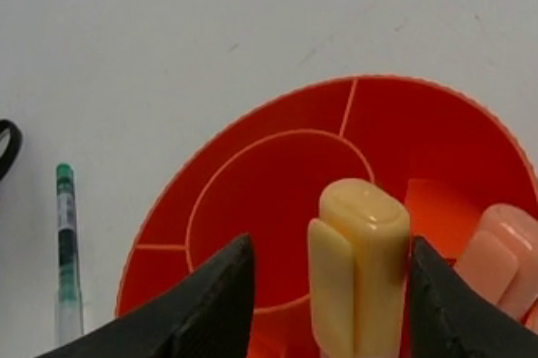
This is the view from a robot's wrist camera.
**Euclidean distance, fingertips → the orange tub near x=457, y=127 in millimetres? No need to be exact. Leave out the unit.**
101

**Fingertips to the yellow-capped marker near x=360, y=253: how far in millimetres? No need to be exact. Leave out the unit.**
11

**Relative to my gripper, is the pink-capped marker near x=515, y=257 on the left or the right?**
right

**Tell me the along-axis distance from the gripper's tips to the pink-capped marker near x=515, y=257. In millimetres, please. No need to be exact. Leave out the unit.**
9

